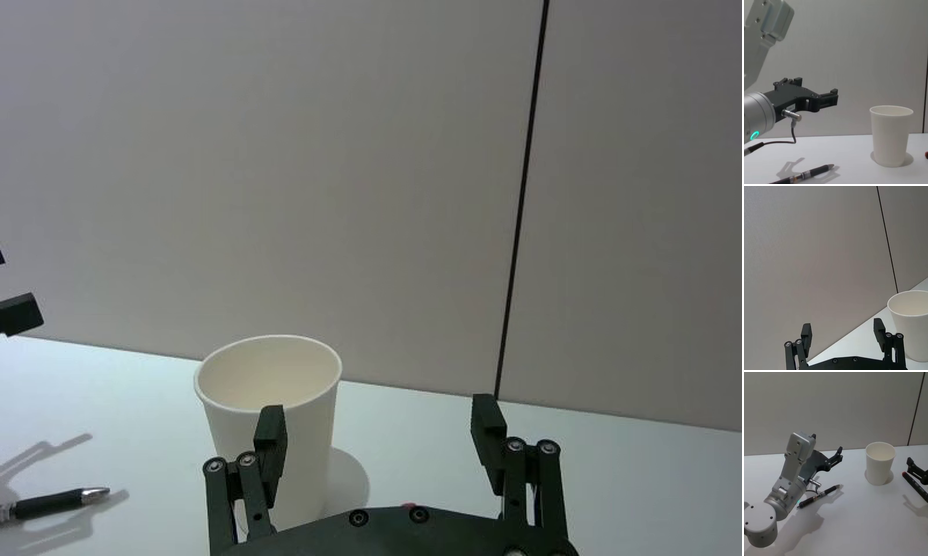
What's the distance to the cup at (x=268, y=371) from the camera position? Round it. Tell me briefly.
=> 33 cm from the camera.
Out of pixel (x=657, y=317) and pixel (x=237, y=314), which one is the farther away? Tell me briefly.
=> The more distant is pixel (x=237, y=314).
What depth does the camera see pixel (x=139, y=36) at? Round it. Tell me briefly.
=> The depth is 38 cm.
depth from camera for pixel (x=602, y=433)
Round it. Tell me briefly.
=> About 40 cm.
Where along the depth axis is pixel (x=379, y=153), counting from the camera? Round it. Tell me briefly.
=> 38 cm or so.
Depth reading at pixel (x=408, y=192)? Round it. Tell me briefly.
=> 39 cm or so.
